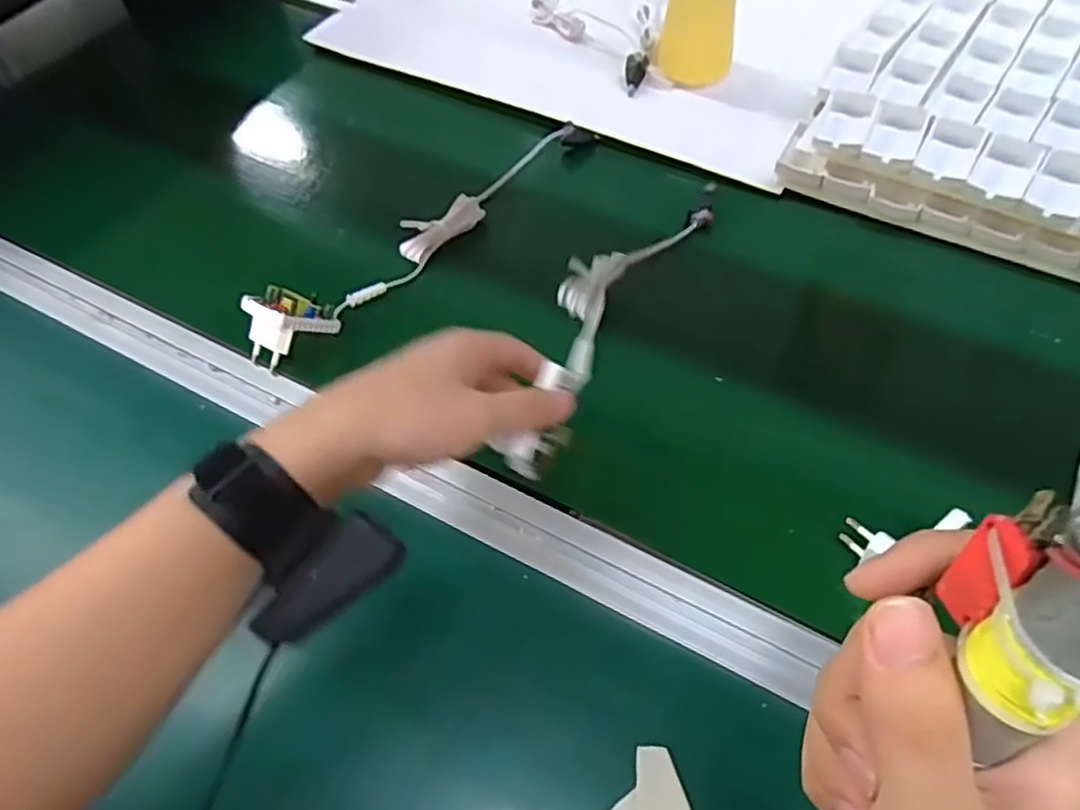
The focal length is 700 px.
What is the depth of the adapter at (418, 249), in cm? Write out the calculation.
Edges: (246, 314), (574, 140)
Physical size ≈ 29.1 cm
Size in the image = sqrt((574 - 246)^2 + (314 - 140)^2) = 371 px
Depth = focal length * physical size / size in the image = 700 * 29.1 / 371 = 54.9 cm
